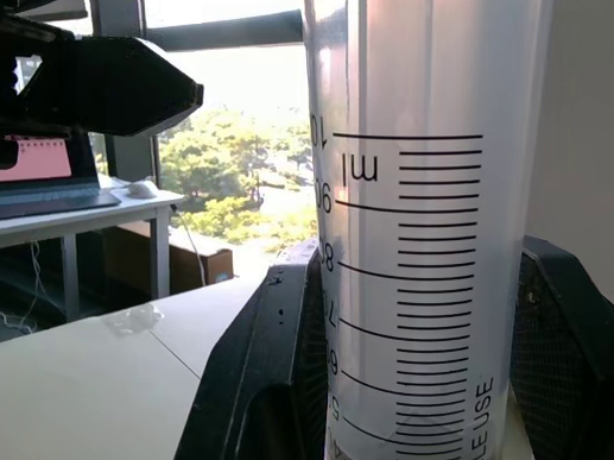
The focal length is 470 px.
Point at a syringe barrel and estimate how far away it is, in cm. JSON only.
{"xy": [426, 39], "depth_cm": 5.7}
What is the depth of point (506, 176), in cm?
6.3
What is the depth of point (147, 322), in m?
0.552
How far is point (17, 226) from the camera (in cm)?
98.6
